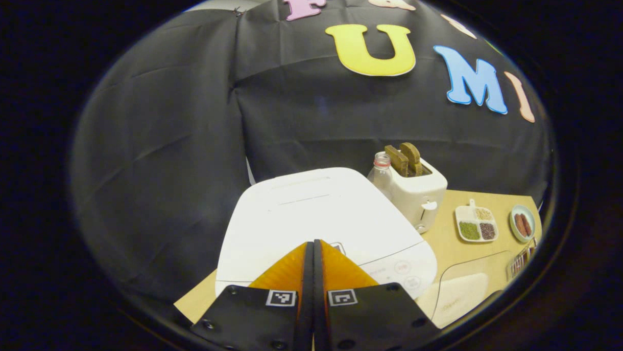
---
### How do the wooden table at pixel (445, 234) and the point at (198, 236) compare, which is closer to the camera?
the wooden table at pixel (445, 234)

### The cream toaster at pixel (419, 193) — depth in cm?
roughly 28.6 cm

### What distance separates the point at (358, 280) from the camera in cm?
roughly 7.8 cm

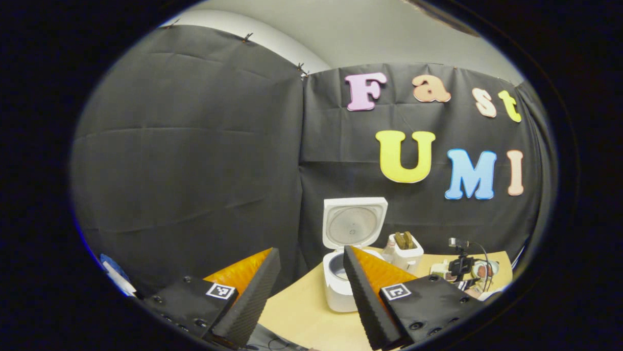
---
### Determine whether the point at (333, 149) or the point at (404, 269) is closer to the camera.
the point at (404, 269)

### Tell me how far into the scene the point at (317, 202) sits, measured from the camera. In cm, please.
roughly 115.8 cm

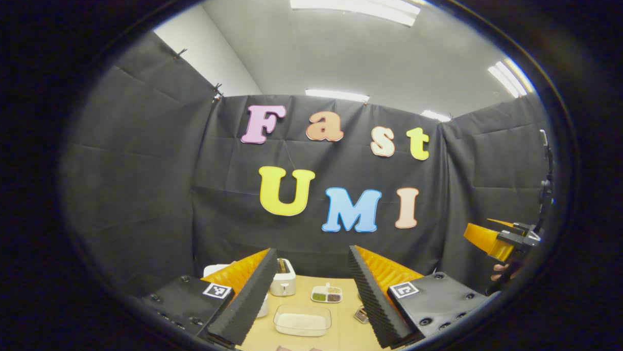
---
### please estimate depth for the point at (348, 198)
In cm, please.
roughly 105.6 cm

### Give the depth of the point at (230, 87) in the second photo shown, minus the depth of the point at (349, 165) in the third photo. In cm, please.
-42.2 cm

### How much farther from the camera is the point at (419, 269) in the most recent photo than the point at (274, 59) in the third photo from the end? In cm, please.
29.5 cm

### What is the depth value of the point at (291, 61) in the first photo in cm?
roughly 55.5 cm

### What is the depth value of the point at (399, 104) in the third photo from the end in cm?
roughly 49.4 cm

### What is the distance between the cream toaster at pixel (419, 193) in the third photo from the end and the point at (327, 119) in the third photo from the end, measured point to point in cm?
roughly 48.6 cm

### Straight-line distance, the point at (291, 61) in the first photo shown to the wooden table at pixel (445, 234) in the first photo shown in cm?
roughly 91.7 cm

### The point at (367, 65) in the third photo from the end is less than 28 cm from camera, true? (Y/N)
N

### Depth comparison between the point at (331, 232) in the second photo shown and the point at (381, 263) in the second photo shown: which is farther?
the point at (331, 232) in the second photo shown

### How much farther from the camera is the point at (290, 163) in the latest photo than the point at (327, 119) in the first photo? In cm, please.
47.4 cm

